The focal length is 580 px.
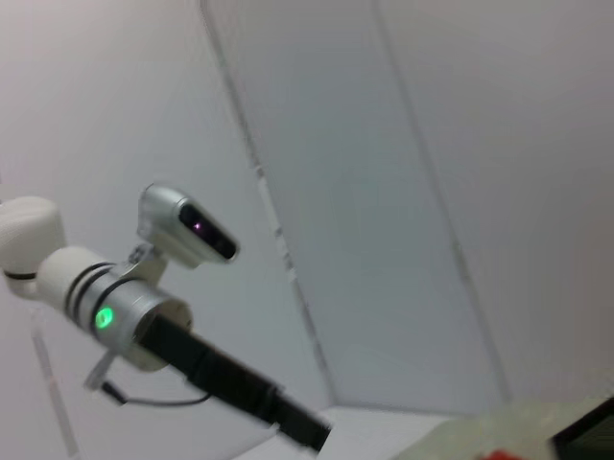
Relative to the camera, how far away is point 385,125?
2.416ft

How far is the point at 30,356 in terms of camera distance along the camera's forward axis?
826mm

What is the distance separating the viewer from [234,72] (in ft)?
3.336

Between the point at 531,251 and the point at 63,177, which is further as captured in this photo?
the point at 63,177

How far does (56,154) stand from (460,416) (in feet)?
2.286

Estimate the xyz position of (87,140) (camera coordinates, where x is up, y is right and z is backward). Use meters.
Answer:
(0.144, -0.356, -0.923)

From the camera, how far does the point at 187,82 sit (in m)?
1.024

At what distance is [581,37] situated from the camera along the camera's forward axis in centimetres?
51.0

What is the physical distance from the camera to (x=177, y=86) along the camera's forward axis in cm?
101.3

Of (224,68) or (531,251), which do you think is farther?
(224,68)

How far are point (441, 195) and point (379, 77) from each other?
17.0 centimetres

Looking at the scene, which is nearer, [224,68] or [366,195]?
[366,195]

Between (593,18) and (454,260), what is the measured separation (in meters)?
0.298

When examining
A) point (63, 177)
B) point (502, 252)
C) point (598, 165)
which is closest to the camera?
point (598, 165)

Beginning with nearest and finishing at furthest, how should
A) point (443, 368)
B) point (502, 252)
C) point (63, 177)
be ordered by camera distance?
point (502, 252), point (443, 368), point (63, 177)

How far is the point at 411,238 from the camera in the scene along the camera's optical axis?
2.443 feet

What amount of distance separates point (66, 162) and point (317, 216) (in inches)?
15.53

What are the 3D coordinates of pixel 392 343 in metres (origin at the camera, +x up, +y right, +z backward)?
(-0.160, 0.113, -0.827)

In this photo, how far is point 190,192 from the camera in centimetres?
98.5

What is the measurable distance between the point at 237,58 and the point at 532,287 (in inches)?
25.07

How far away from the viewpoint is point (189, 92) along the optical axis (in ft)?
3.357

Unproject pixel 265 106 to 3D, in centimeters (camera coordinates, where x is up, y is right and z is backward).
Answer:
(20.6, -8.0, -96.2)

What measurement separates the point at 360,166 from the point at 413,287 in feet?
0.591
